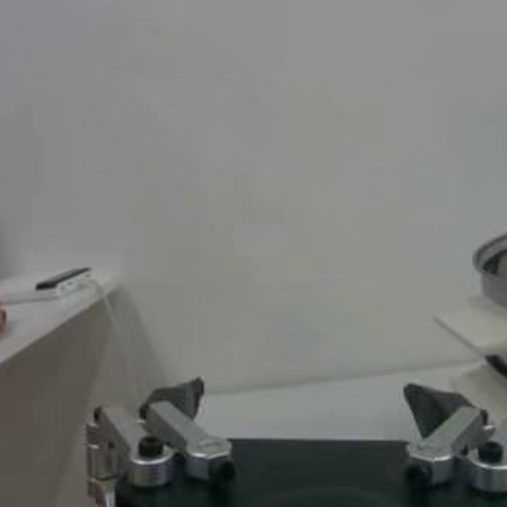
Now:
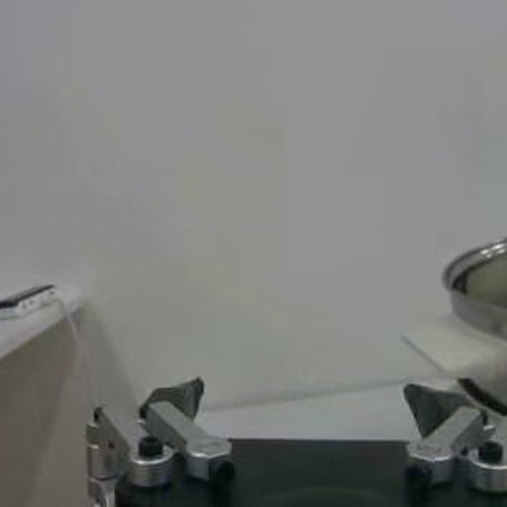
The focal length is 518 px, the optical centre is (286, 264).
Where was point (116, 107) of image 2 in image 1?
[152, 95]
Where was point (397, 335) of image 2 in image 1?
[425, 320]
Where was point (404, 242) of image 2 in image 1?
[432, 228]
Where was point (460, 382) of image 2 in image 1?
[489, 361]
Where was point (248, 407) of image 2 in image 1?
[277, 388]
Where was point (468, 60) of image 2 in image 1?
[500, 47]
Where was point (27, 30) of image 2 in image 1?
[67, 20]
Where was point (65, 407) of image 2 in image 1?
[100, 385]
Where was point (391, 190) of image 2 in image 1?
[421, 177]
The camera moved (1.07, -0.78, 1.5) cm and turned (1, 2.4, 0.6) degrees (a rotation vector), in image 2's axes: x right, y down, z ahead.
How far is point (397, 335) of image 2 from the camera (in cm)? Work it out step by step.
Match in image 1: (425, 320)
Lens distortion: small
Corrected for the turn = (425, 320) rotated by (-1, -2.4, -0.6) degrees = (403, 327)
Parallax in y = 327 - 335 = -8 px, too small to triangulate
Depth by eye ~ 71.0 cm
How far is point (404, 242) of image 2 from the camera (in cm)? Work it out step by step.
Match in image 1: (432, 228)
Lens distortion: small
Corrected for the turn = (432, 228) rotated by (-1, -2.4, -0.6) degrees = (408, 236)
Parallax in y = 236 - 242 = -6 px, too small to triangulate
Depth by eye ~ 68.6 cm
